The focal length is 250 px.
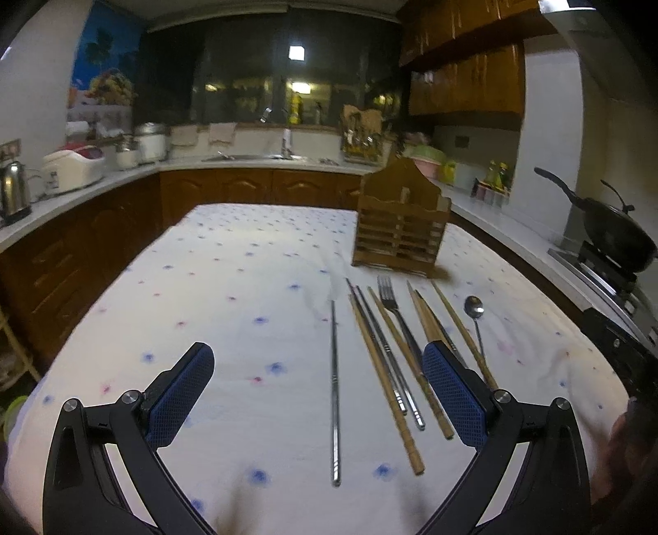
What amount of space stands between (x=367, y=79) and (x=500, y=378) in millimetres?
2177

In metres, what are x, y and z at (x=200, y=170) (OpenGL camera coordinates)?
(-0.647, 0.555, -1.233)

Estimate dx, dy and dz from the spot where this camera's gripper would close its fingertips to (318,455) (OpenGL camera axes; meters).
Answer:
(0.001, -0.097, -0.016)

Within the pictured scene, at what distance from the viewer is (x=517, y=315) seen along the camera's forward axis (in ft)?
1.01

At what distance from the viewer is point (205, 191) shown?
1297 millimetres

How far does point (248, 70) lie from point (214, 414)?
2222 mm

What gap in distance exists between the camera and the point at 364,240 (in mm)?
390

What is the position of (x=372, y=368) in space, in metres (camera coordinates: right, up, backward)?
(0.053, -0.093, -0.226)

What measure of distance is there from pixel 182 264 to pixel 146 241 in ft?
3.70

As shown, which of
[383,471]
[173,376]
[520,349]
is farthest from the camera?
[520,349]

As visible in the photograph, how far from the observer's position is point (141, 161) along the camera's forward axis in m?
1.29

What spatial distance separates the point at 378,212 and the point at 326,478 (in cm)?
33.7

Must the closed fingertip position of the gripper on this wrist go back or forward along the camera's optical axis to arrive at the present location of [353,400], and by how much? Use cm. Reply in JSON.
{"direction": "forward", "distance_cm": 6.2}

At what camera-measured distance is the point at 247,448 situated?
0.14 m

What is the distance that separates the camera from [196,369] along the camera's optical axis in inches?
3.42

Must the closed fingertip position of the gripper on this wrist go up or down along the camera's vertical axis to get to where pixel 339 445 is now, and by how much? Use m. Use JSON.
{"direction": "down", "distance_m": 0.094}

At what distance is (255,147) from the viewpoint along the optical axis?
5.468 ft

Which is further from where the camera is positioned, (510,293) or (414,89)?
(414,89)

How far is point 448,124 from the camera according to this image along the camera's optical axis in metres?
1.49

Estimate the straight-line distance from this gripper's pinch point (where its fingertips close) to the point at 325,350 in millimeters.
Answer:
120

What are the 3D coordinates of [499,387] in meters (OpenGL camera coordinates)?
(0.194, -0.124, -0.196)

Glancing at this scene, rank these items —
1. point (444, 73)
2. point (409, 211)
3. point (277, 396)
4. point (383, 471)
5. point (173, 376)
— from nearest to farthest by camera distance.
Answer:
1. point (173, 376)
2. point (383, 471)
3. point (277, 396)
4. point (409, 211)
5. point (444, 73)

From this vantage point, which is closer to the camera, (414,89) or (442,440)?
(442,440)

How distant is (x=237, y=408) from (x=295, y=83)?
2122mm

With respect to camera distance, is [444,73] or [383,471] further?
[444,73]

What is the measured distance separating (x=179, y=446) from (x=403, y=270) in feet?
1.27

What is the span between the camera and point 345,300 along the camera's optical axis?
32.1 centimetres
